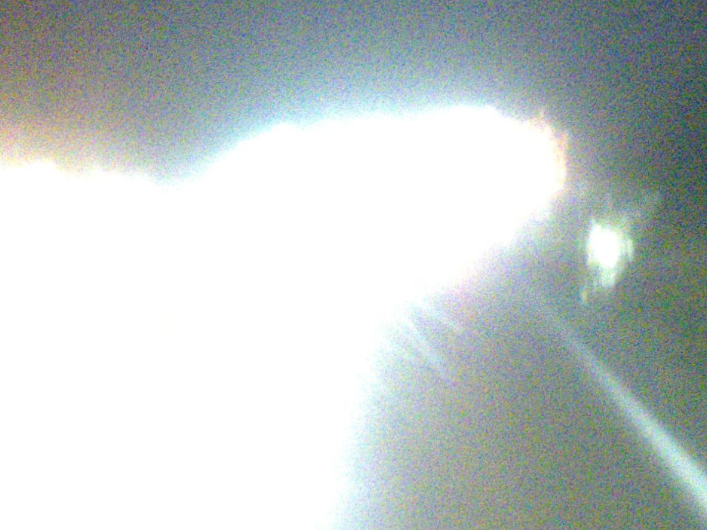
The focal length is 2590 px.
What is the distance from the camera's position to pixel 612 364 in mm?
21421

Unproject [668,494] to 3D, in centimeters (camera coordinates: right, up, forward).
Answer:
(156, -113, 1277)

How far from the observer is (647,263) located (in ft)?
116

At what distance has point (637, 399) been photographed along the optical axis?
58.6 ft

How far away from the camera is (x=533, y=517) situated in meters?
11.4

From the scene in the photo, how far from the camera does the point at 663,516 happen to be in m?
12.0

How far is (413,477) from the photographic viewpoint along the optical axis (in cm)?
1326

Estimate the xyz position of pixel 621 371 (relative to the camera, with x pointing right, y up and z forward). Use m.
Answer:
(2.19, -0.86, 21.04)

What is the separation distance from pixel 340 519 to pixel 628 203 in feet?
79.3

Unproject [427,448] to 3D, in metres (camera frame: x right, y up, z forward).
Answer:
(0.42, -1.02, 14.55)

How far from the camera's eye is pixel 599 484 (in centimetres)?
1314

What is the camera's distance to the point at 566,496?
1237 cm

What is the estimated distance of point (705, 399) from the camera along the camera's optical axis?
18948 mm
